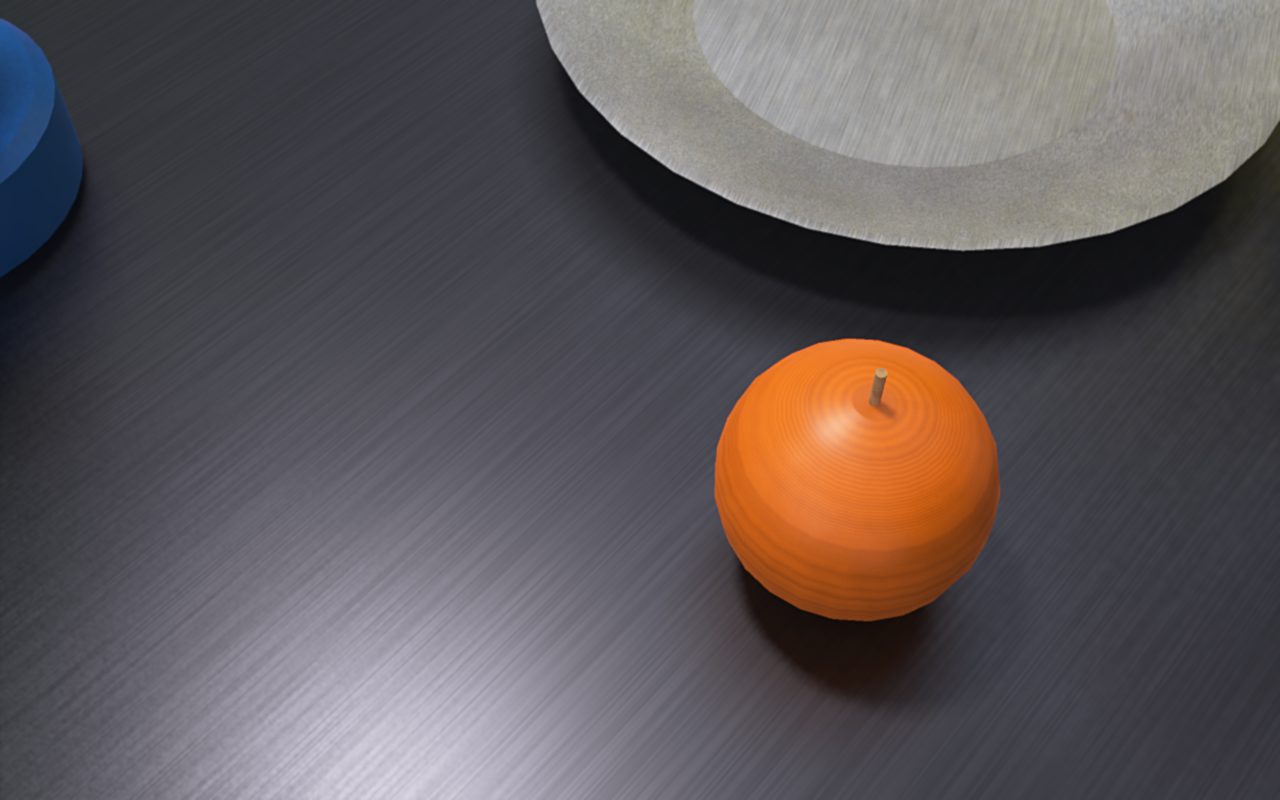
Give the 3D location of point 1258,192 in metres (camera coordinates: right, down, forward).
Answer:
(0.182, -0.061, 0.435)

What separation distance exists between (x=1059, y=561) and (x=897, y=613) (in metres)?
0.056

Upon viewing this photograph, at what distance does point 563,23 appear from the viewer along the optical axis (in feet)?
1.448

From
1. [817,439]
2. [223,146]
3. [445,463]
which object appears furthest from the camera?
[223,146]

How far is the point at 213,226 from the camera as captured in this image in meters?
0.419

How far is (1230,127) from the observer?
423 millimetres

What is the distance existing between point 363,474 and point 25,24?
21.1cm

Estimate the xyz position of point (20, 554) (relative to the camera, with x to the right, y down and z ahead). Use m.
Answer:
(-0.149, 0.037, 0.354)

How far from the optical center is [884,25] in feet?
1.545

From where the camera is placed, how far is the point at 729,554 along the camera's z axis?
0.358m

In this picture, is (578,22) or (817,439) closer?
(817,439)

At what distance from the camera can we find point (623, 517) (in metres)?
0.364

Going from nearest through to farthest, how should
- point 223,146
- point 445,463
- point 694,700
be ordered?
1. point 694,700
2. point 445,463
3. point 223,146

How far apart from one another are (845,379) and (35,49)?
252mm

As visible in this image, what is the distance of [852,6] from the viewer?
0.476 m

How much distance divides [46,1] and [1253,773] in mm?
417

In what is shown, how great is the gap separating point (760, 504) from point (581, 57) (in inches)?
6.90

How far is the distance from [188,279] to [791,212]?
0.166 meters

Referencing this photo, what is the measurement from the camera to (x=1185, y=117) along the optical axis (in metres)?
0.434

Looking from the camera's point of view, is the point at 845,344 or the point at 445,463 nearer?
the point at 845,344

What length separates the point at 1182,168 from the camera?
16.26 inches

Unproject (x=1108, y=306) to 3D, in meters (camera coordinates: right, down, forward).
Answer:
(0.129, -0.026, 0.408)

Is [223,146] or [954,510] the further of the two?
[223,146]
